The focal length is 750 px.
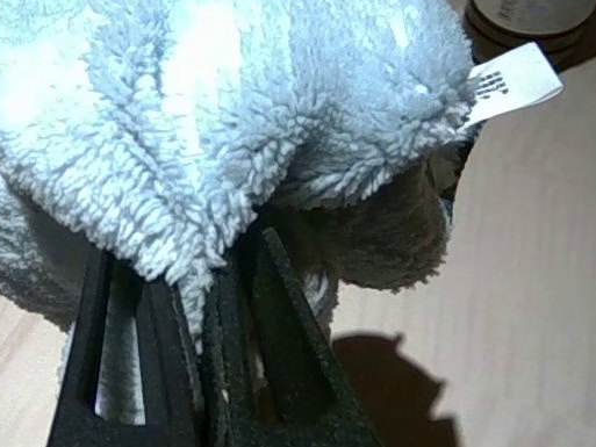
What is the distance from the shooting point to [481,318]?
40.5 centimetres

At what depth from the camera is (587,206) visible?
0.437 meters

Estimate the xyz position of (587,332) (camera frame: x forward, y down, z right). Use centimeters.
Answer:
(40.3, 5.3, 13.5)

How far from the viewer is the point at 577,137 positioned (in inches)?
17.97

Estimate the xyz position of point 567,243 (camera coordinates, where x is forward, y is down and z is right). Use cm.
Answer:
(42.6, 1.0, 13.4)

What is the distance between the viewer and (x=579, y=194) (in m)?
0.440

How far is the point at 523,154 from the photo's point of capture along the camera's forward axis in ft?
1.477

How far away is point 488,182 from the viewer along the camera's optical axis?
442 mm

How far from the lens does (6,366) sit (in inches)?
15.04

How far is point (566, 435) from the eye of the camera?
1.243 ft

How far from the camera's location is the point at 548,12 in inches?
16.82
